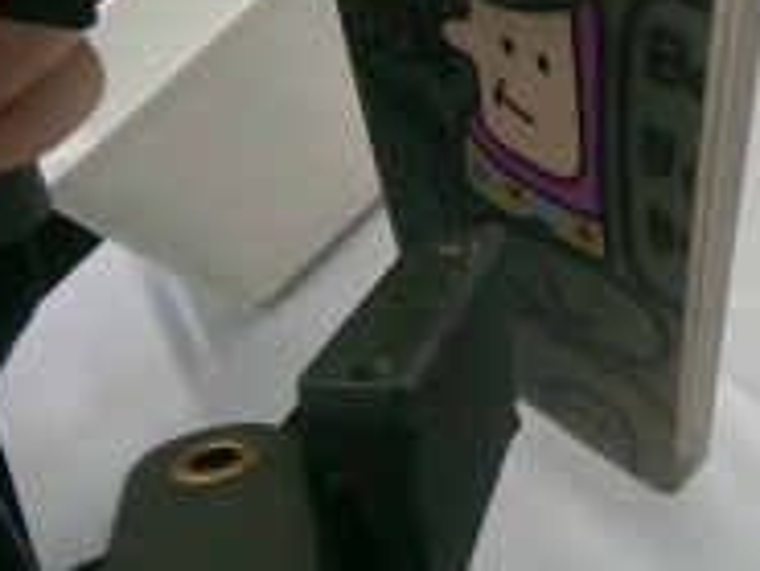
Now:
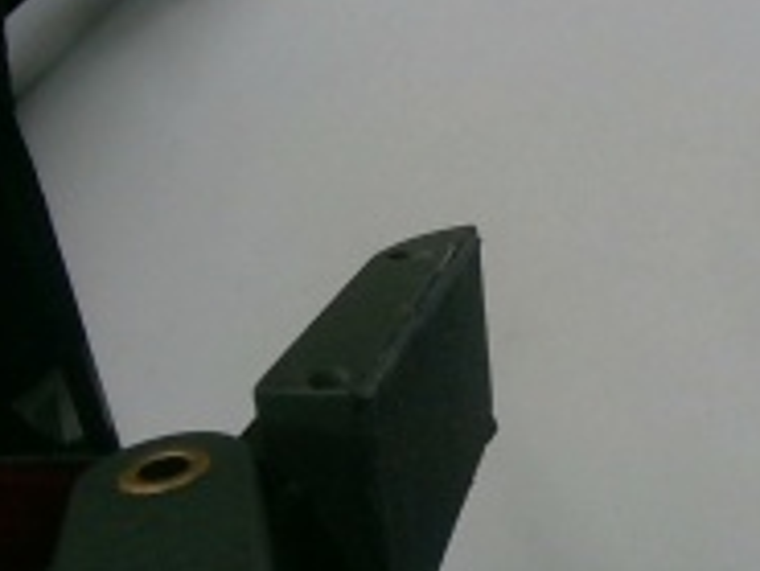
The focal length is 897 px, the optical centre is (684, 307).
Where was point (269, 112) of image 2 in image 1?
out of view
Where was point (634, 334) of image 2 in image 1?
out of view
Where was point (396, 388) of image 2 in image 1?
on the gripper
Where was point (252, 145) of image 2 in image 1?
out of view
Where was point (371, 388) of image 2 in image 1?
on the gripper
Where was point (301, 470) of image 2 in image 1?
on the gripper
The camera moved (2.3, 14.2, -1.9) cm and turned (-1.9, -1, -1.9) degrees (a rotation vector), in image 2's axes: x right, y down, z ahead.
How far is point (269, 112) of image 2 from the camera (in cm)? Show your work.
Match in image 1: out of view, so can't triangulate
Estimated depth ≈ 31.2 cm
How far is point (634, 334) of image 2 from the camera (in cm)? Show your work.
Match in image 1: out of view, so can't triangulate
Estimated depth ≈ 19.7 cm
